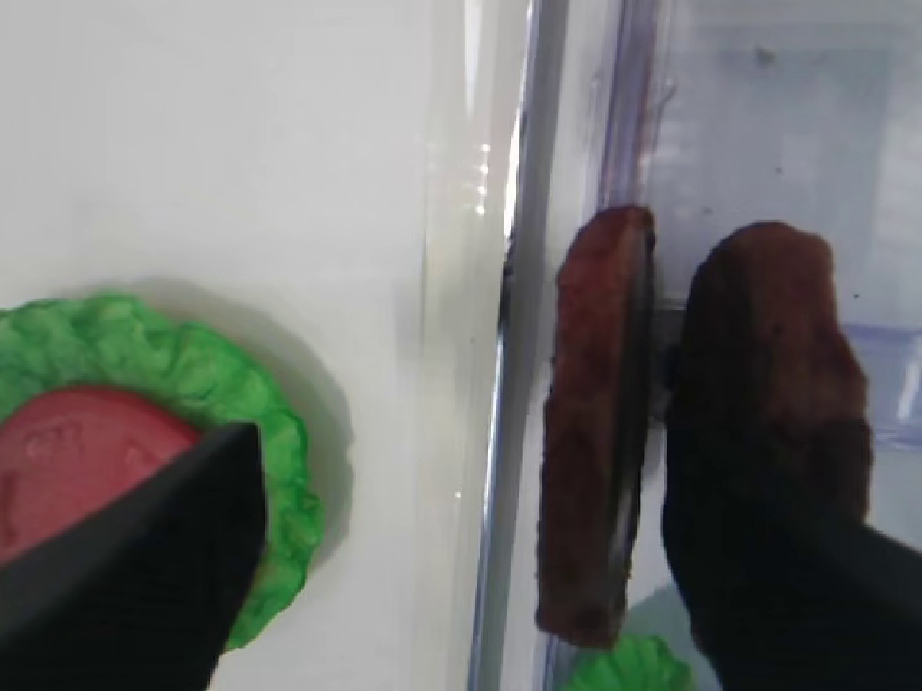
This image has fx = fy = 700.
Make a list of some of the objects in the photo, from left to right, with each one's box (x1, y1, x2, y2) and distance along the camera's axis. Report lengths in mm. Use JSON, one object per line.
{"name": "red tomato slice", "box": [0, 386, 199, 563], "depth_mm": 194}
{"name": "green lettuce leaf", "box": [0, 295, 323, 649], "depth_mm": 195}
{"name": "clear plastic container", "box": [498, 0, 922, 691], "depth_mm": 186}
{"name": "dark brown meat piece", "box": [537, 207, 654, 648], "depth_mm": 116}
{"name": "dark brown meat piece", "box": [670, 222, 873, 518], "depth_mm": 118}

